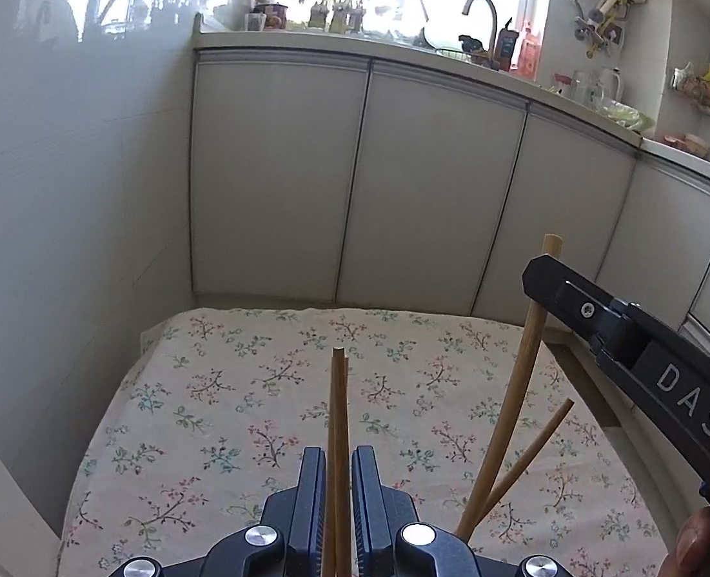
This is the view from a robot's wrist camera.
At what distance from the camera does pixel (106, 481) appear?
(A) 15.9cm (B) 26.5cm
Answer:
(B)
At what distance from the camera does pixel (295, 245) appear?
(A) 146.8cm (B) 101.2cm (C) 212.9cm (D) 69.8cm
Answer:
(B)
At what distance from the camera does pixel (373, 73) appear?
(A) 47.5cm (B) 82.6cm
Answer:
(B)
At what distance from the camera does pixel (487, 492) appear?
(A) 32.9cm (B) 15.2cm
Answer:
(B)
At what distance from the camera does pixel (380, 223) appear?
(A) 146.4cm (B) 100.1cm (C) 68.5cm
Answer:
(B)
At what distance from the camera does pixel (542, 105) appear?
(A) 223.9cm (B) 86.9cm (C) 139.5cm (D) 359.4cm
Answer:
(B)
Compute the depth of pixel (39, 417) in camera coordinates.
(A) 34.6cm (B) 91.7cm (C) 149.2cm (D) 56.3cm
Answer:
(A)
